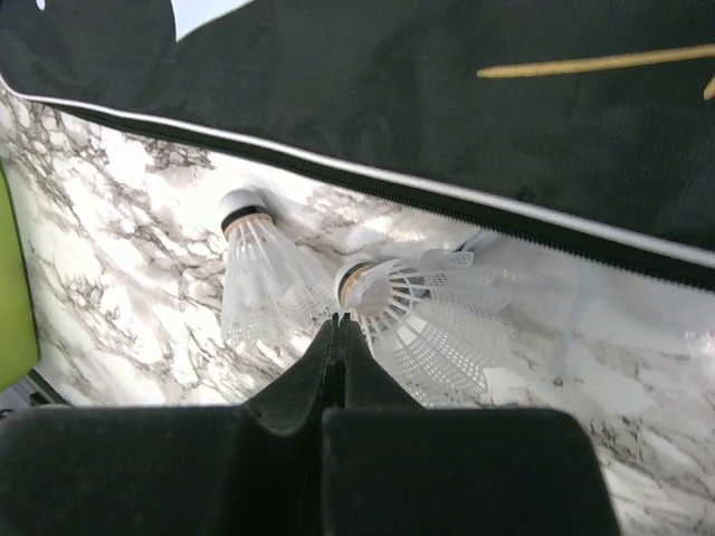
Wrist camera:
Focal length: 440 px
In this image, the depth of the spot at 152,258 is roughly 0.329 m.
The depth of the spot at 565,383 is 0.175 m.
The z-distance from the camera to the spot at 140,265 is 0.343 m.
